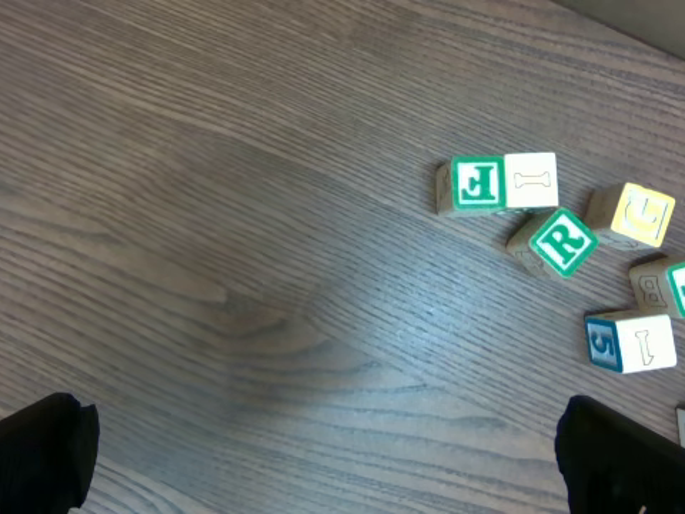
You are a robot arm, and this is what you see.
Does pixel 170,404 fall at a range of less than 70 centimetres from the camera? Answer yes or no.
Yes.
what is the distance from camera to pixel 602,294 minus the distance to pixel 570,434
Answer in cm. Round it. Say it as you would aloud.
Twenty-one centimetres.
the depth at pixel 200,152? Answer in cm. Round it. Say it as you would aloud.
Twenty-eight centimetres.
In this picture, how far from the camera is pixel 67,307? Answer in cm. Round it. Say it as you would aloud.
Twenty-seven centimetres.
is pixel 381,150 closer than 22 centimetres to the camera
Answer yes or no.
No.
